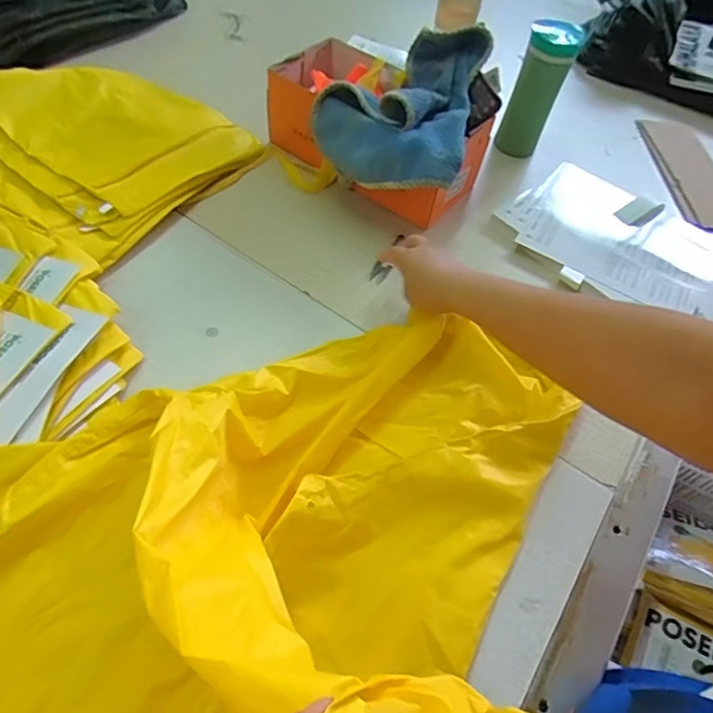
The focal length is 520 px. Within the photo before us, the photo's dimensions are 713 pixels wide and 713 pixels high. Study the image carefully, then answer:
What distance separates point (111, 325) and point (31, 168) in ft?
1.018

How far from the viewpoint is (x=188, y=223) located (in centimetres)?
70.3

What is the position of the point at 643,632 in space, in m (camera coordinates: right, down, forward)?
(0.673, 0.648, 1.210)

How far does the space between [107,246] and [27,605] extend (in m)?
0.399

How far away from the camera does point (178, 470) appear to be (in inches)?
15.75

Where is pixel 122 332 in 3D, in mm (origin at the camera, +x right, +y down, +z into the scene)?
(-257, -27, 568)

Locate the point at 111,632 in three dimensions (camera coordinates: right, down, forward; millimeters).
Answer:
(-196, 221, 412)

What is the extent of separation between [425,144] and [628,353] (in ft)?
1.279

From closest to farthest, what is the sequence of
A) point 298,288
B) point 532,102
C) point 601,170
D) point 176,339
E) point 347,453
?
point 347,453 < point 176,339 < point 298,288 < point 532,102 < point 601,170

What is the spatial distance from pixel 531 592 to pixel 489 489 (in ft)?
0.331

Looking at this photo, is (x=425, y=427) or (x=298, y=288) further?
(x=298, y=288)

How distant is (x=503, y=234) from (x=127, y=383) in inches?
21.30

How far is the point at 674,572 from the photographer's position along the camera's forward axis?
1229 mm

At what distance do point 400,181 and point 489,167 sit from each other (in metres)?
0.300

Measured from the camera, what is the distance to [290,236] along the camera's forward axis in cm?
71.0

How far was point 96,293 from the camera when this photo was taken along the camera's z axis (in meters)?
0.564

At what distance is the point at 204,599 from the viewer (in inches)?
12.40

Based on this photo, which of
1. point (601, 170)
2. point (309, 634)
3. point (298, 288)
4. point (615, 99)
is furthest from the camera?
point (615, 99)

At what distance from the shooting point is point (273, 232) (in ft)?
2.331

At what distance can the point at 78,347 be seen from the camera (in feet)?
1.735

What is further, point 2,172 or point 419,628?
point 2,172

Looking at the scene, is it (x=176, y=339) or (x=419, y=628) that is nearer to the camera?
(x=419, y=628)

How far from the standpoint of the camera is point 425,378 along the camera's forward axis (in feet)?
1.919
